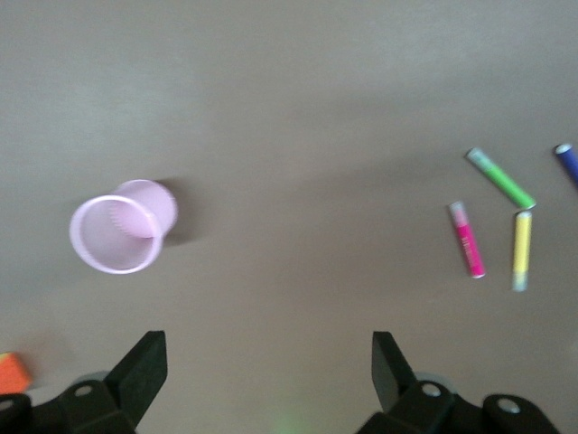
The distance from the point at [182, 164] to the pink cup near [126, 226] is 11 cm.
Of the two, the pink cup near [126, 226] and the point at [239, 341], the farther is the point at [239, 341].
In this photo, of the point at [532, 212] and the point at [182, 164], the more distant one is the point at [532, 212].
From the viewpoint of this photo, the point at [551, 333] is 60 cm away.
